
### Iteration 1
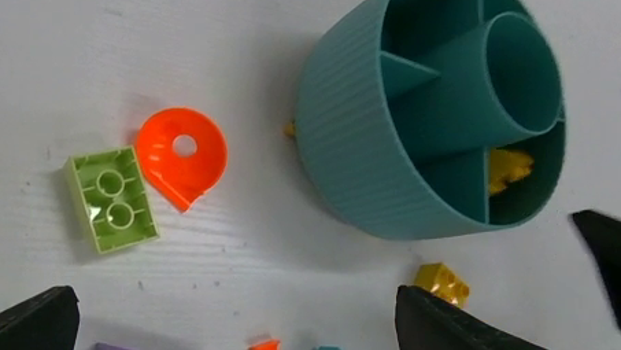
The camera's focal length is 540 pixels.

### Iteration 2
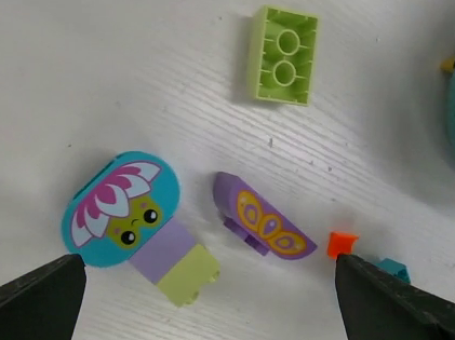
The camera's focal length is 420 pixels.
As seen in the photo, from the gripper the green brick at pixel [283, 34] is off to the right.
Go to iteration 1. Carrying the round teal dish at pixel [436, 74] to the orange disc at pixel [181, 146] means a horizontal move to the left in the frame.
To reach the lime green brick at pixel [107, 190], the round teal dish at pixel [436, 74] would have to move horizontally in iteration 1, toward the left.
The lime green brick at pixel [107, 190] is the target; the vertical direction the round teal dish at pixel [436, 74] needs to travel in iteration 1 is down.
